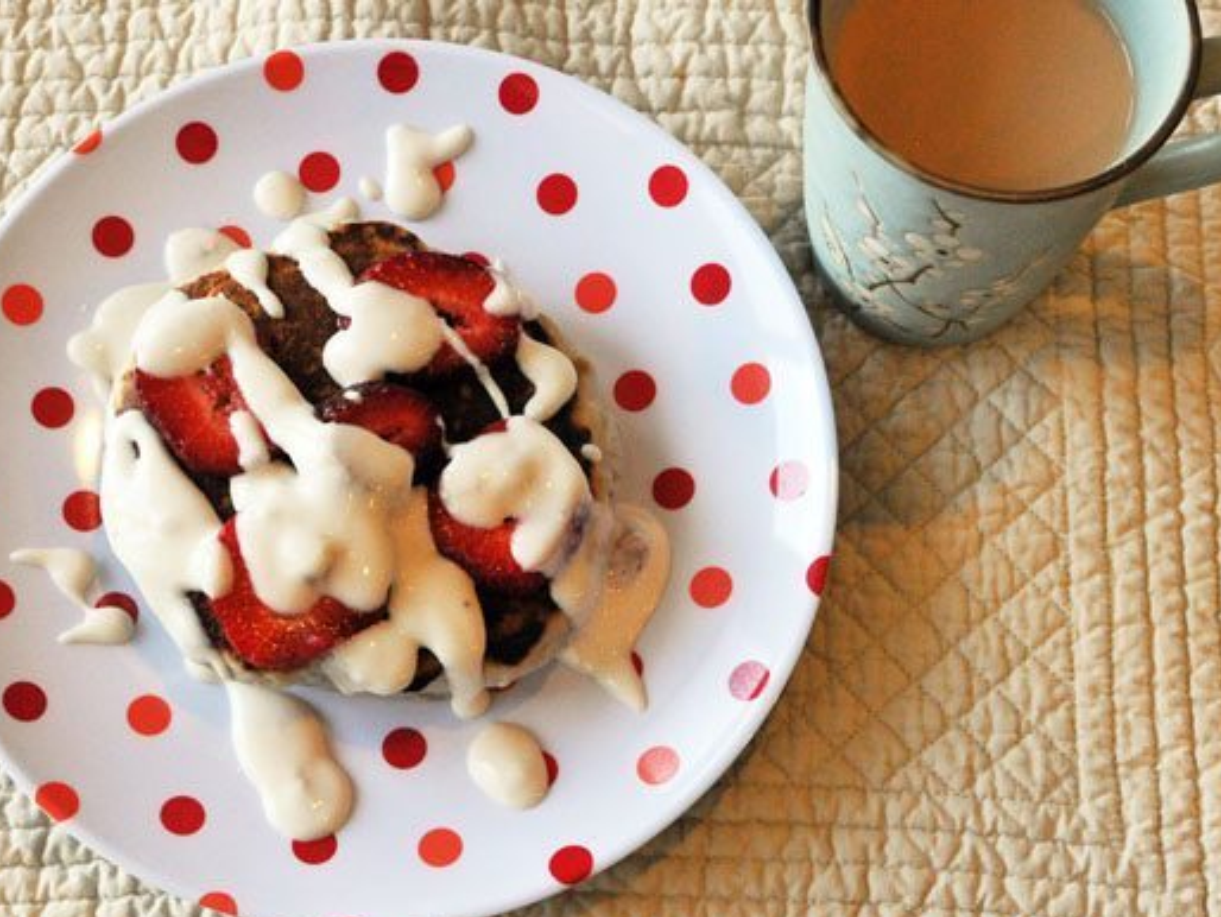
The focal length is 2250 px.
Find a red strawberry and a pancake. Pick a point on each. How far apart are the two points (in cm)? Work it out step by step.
Red strawberry: pixel (276, 628), depth: about 56.5 cm
Pancake: pixel (459, 421), depth: about 58.2 cm
Gap in the image plane: about 6.9 cm
Depth gap = 58.2 - 56.5 = 1.7 cm
Straight-line distance = sqrt(gap in the image plane^2 + depth gap^2) = sqrt(6.9^2 + 1.7^2) = 7.1 cm
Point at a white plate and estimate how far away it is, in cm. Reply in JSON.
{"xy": [497, 212], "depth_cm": 63.1}
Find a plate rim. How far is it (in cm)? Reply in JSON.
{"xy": [720, 742], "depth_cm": 58.3}
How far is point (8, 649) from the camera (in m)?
0.60
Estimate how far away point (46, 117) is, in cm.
67.0
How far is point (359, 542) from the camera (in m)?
0.56
